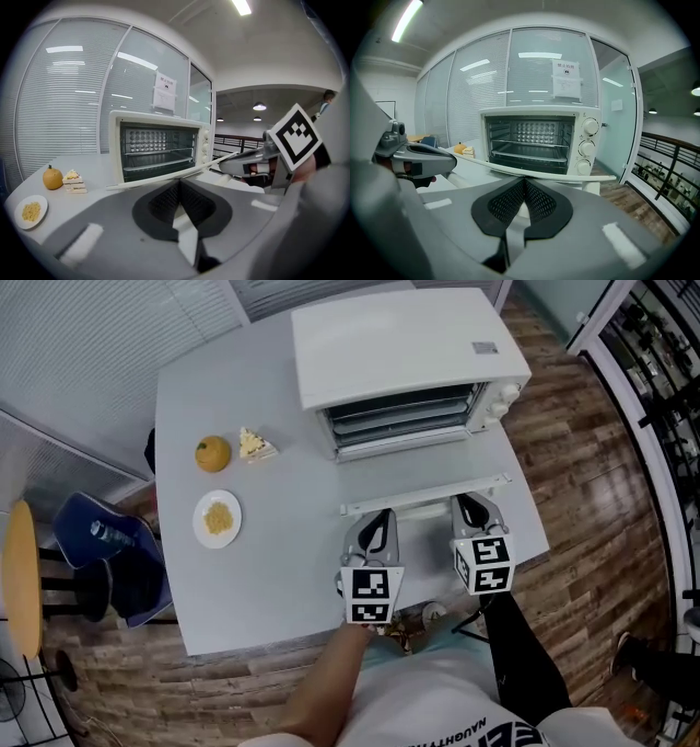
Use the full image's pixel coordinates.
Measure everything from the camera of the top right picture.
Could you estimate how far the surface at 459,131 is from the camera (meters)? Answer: 1.042m.
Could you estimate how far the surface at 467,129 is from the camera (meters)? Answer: 1.012m.
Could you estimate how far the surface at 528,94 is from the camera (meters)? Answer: 0.822m.
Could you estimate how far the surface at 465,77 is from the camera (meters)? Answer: 0.867m.
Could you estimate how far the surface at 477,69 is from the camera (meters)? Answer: 0.826m.
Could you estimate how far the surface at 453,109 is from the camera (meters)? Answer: 0.991m.
